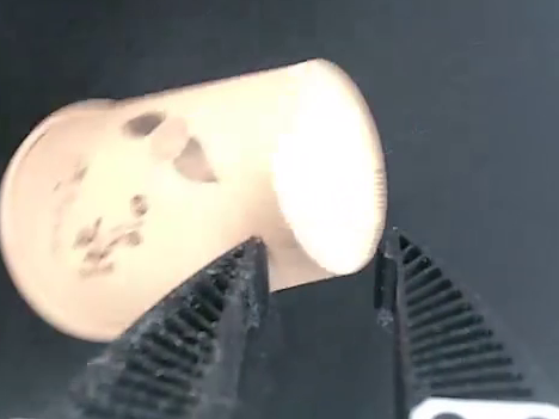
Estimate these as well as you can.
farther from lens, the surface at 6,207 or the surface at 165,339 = the surface at 6,207
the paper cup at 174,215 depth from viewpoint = 15.2 cm
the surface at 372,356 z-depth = 26.5 cm
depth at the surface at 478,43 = 29.4 cm
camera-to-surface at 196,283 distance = 11.8 cm
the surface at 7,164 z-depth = 18.0 cm
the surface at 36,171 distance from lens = 17.2 cm
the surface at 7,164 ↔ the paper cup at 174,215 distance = 6.7 cm
